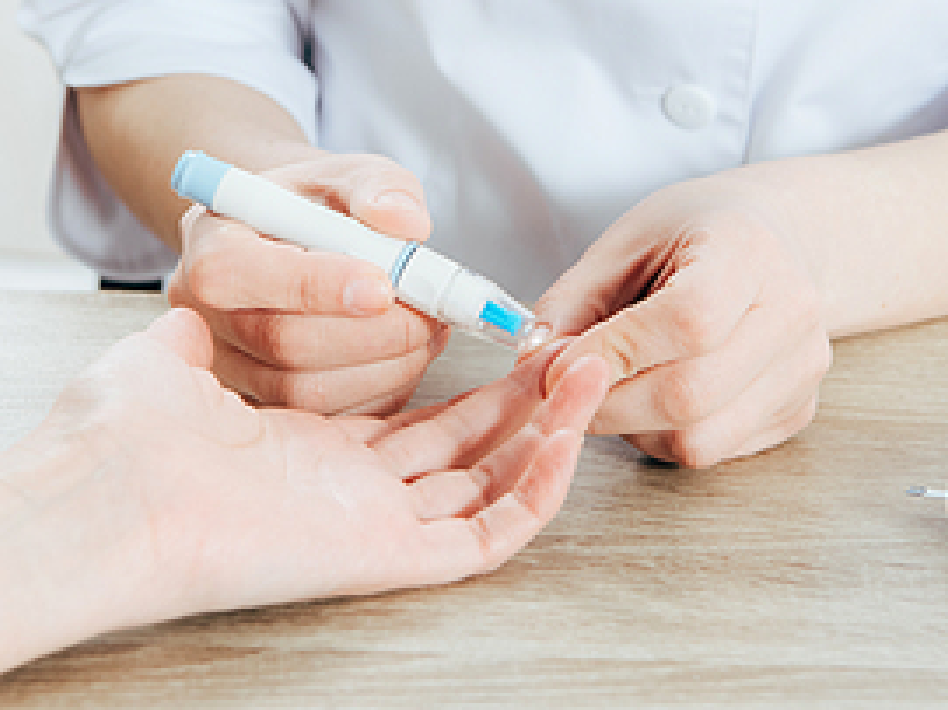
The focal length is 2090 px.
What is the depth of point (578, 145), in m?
0.738
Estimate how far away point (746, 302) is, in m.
0.581
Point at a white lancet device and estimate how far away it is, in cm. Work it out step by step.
Pixel: (362, 243)
Edge pixels: (180, 166), (547, 334)
Apparent size = √((547 − 180)² + (334 − 166)²) = 404 px
Actual size ≈ 11.3 cm
Depth = focal length × actual size ÷ apparent size = 2090 × 11.3 ÷ 404 = 58.5 cm
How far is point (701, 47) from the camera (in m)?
0.719
